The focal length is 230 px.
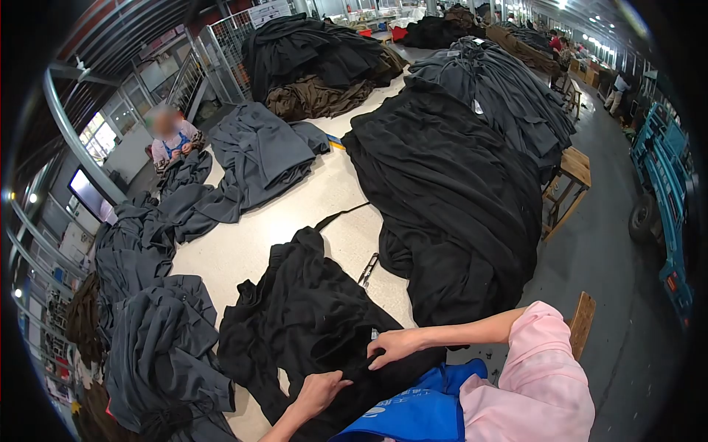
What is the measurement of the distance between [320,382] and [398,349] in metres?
0.141

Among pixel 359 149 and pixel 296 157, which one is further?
pixel 296 157

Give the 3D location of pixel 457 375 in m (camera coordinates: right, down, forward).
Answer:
(0.222, 0.310, 0.377)

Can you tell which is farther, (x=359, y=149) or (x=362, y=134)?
(x=359, y=149)

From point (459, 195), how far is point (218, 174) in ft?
3.605

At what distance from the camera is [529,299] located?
1.057m

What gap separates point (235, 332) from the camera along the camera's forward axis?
1.688 feet

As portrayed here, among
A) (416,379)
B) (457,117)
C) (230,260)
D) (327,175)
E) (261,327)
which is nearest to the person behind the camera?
(416,379)

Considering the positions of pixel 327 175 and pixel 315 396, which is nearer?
pixel 315 396

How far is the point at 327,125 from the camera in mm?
1055

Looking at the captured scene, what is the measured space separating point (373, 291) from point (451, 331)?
29.5 centimetres

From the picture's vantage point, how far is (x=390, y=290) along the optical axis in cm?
56.8

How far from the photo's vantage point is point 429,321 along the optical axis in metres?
0.447

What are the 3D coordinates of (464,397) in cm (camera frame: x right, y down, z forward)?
(14.2, 21.5, 20.8)

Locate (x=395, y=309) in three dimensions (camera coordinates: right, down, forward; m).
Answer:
(0.105, 0.195, 0.537)

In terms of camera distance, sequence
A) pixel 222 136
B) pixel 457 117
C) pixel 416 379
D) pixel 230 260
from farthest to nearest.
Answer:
1. pixel 222 136
2. pixel 230 260
3. pixel 457 117
4. pixel 416 379

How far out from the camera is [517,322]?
0.251 metres

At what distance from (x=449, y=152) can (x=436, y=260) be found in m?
0.314

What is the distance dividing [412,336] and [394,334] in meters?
0.032

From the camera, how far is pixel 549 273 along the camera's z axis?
3.527ft

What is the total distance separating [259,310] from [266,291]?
0.191ft

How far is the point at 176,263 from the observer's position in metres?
0.785

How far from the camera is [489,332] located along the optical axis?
10.83 inches
